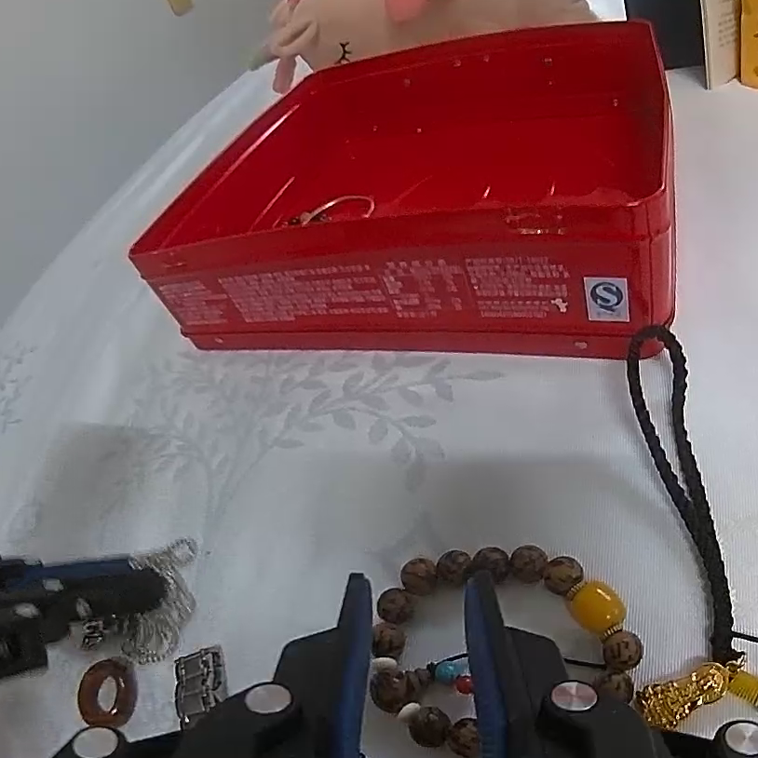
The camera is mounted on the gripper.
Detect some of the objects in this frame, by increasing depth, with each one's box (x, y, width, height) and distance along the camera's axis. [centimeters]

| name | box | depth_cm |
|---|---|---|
| brown wooden bead bracelet | [370, 545, 273, 213] | 14.9 |
| brown ring | [77, 658, 60, 71] | 18.3 |
| red metal box | [130, 22, 544, 336] | 29.6 |

